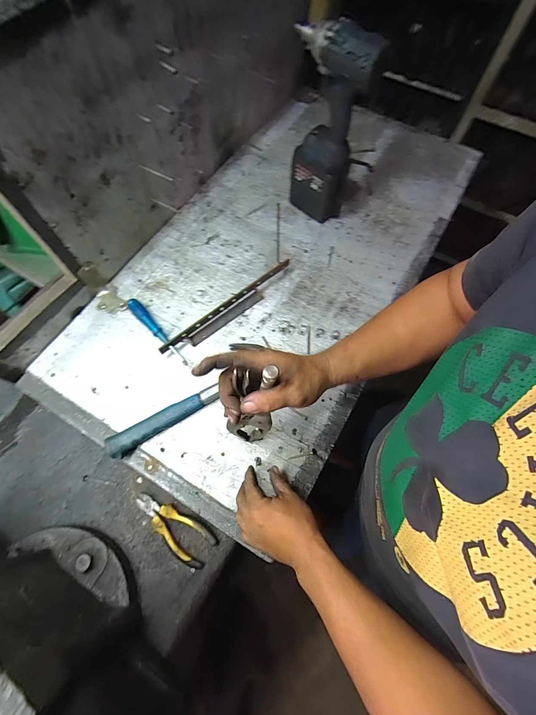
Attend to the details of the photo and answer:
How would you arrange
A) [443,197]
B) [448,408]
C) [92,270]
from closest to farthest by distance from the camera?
[448,408], [92,270], [443,197]

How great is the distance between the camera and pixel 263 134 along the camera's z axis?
918 mm

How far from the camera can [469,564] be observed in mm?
215

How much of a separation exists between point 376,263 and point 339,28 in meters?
0.407

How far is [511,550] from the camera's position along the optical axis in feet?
0.642

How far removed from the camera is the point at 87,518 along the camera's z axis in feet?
1.791

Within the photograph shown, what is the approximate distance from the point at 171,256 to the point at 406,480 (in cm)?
64.9

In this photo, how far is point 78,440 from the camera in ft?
1.973

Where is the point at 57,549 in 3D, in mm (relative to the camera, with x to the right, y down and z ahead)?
(-335, 304, 502)

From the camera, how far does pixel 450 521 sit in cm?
24.4

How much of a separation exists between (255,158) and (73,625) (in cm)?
100.4

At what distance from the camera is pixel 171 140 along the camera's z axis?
624 mm

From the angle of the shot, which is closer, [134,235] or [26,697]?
[26,697]

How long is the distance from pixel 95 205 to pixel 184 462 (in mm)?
485

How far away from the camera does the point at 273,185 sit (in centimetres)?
81.9

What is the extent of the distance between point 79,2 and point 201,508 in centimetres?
71.9

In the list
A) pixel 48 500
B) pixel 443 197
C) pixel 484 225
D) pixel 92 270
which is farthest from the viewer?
pixel 484 225

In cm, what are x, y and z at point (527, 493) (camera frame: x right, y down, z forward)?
(17.2, 8.9, 20.3)

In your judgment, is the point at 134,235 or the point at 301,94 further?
the point at 301,94

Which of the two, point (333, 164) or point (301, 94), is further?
point (301, 94)

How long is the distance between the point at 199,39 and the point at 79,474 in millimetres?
801

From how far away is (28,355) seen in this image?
60.4 centimetres

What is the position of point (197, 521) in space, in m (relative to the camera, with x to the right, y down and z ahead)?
(-0.120, 0.279, 0.534)
